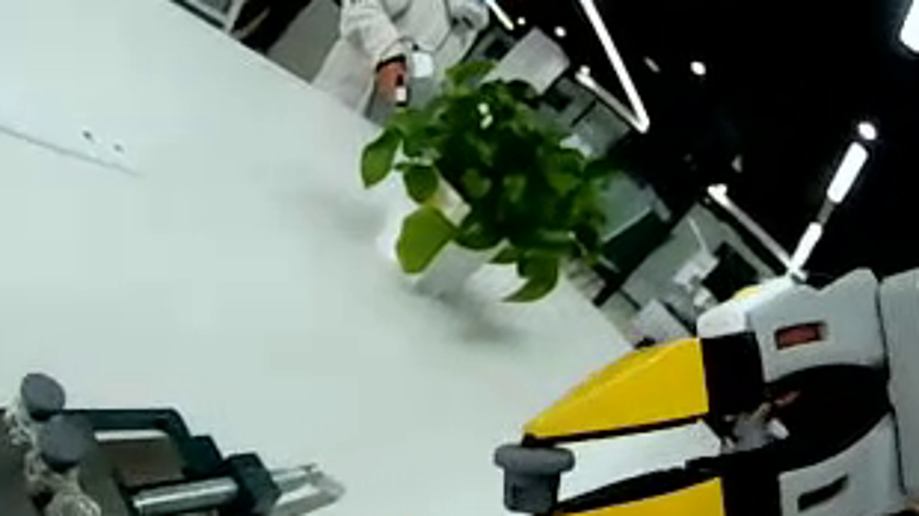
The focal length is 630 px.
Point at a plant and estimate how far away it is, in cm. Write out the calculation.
Location: (478, 140)
Edges: (412, 270), (550, 127)
Apparent span = sqrt((550 - 412)^2 + (270 - 127)^2) = 199 px
True span ≈ 24.9 cm
Depth = focal length * true span / apparent span = 630 * 24.9 / 199 = 78.8 cm
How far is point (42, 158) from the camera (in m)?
0.358
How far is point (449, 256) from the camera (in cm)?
79.9
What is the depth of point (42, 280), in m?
0.284
